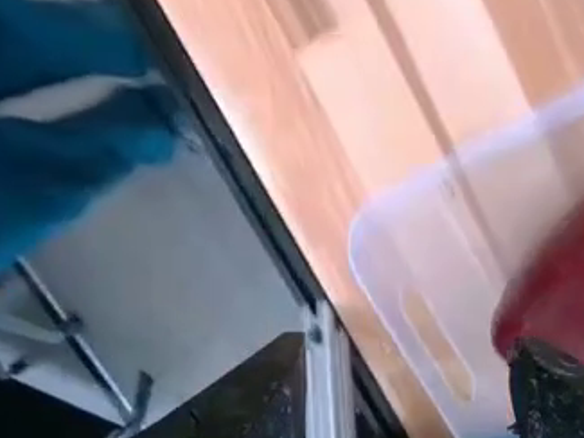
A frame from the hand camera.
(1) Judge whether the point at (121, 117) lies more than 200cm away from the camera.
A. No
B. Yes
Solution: A
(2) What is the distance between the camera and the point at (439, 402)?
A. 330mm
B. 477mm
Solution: A
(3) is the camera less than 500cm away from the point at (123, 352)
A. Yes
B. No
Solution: A
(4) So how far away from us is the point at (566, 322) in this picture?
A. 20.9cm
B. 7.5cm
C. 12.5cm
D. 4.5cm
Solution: A
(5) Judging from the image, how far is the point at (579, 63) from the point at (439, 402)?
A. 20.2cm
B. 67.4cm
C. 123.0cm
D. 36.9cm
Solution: A
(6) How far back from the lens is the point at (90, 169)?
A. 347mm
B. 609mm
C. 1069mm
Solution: C
